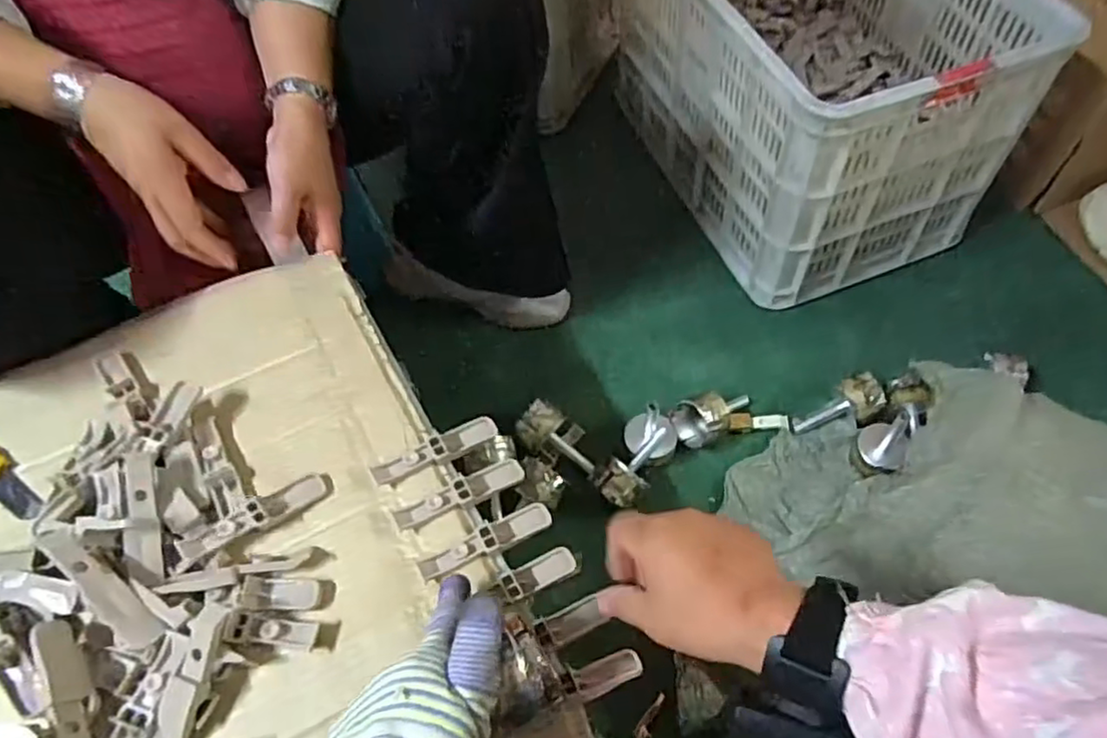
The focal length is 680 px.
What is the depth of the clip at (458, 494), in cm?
49.9
